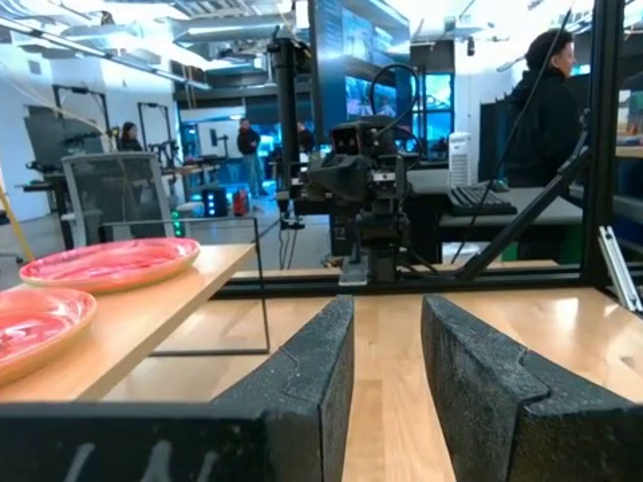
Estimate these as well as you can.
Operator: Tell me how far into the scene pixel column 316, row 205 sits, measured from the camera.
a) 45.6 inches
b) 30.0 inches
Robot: a)
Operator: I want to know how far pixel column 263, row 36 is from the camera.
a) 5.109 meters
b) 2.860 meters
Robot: a)
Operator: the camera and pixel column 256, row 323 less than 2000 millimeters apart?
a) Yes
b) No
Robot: a)
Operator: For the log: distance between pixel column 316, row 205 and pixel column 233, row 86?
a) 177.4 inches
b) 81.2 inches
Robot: a)
